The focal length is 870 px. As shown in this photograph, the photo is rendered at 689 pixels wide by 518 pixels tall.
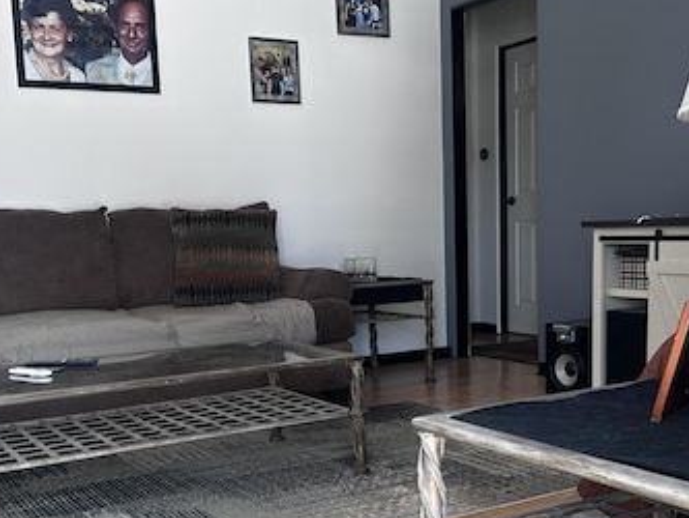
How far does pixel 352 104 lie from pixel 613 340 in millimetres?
2169

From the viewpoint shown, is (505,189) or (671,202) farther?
(505,189)

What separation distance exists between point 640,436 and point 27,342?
8.89 feet

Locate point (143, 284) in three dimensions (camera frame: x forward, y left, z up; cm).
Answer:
(421, 95, -13)

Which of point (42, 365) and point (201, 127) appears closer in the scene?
point (42, 365)

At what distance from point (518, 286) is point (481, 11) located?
1.95m

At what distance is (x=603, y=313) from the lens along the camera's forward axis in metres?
3.75

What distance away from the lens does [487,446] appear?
3.75 ft

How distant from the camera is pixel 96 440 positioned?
8.55 feet

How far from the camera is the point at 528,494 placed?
2571mm

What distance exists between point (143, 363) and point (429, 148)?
3.01m

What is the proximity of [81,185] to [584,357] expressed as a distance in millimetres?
2567

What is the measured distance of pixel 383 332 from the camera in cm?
515

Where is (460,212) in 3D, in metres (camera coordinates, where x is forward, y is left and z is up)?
(5.39, -0.72, 0.28)

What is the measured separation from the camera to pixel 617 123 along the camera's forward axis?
4.20 metres

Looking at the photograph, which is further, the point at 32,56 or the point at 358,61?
the point at 358,61

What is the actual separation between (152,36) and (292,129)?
0.87m

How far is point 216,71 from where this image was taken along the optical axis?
4734 millimetres

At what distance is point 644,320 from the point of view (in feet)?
11.9

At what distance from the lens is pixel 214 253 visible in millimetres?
4216

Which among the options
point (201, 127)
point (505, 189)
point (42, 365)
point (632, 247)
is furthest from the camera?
point (505, 189)

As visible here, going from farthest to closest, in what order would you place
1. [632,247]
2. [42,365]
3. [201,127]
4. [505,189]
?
1. [505,189]
2. [201,127]
3. [632,247]
4. [42,365]

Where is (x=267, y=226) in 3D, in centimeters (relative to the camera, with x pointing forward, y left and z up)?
(440, 38, 15)
